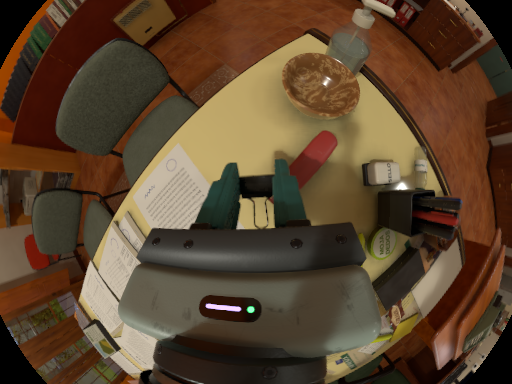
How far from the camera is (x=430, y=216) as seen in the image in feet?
0.40

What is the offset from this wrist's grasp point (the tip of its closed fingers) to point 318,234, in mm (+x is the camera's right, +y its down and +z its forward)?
(23, 32, -91)

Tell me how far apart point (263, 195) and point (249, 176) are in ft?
0.07

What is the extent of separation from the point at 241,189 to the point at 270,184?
2.6 cm

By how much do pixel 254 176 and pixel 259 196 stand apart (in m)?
0.02

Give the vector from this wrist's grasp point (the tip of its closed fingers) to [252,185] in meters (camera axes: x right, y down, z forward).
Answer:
(-0.004, 0.010, -0.005)

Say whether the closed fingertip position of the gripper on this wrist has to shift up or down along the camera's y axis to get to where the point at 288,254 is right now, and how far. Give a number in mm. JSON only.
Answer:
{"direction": "down", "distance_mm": 38}

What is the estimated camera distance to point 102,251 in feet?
0.98

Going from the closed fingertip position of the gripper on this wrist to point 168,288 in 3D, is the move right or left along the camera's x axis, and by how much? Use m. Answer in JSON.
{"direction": "left", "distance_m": 0.032}

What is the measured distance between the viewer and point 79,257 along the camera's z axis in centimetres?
126.3

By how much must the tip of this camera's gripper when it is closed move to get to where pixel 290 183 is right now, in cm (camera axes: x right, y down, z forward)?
(2.1, 1.0, -4.4)

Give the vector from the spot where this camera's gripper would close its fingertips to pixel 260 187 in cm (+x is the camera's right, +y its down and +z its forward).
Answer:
(0.3, 1.2, -0.6)

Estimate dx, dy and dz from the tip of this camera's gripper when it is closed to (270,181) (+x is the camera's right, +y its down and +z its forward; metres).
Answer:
(0.011, 0.007, -0.007)

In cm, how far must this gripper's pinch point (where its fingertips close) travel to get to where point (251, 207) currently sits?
10.9

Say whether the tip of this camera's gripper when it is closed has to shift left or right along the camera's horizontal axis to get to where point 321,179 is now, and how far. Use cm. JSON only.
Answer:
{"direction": "right", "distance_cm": 9.7}

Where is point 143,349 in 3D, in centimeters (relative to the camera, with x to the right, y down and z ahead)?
(-36.2, 50.7, 29.3)

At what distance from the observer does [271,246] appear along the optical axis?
6.1 cm

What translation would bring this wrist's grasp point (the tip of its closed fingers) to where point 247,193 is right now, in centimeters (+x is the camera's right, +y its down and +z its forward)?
(-0.9, 1.7, -0.4)

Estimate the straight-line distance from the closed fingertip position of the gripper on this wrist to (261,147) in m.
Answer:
0.11

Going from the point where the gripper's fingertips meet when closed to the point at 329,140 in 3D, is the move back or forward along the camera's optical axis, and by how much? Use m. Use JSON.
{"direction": "forward", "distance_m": 0.040}
